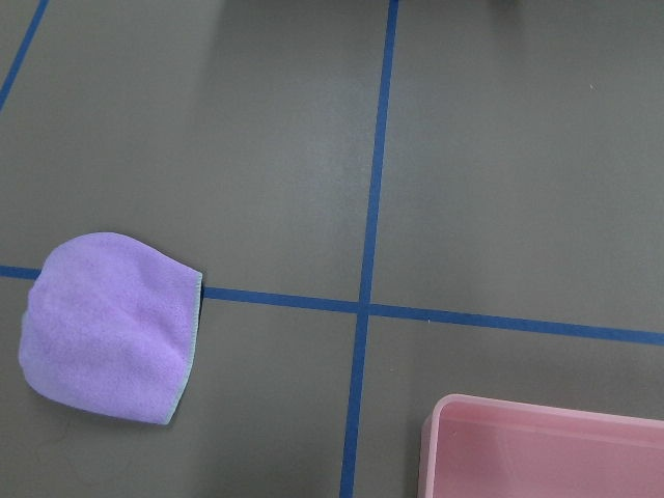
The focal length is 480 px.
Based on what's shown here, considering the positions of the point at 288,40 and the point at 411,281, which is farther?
the point at 288,40

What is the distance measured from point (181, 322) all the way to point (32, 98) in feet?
0.99

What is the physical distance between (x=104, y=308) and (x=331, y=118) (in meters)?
0.28

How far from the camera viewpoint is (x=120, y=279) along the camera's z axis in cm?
41.1

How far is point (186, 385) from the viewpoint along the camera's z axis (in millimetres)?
400

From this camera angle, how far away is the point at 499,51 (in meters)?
0.51

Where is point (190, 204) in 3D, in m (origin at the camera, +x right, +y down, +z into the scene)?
(-0.136, -0.040, 0.456)

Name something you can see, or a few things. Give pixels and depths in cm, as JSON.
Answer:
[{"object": "pink bin", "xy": [540, 457], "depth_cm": 37.2}, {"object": "purple cloth", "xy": [109, 327], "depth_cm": 38.2}]

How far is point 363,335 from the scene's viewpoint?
410 mm

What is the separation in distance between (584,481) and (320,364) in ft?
0.73

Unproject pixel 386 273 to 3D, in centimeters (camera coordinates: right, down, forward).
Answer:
(4.8, 2.3, 42.9)

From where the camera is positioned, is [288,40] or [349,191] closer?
[349,191]

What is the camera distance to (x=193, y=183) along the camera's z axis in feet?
1.52

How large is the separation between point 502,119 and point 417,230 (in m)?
0.15

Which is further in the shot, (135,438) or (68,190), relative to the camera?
(68,190)

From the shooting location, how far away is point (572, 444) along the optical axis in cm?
37.5

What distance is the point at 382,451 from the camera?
0.38 m

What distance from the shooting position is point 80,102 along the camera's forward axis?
1.640 feet
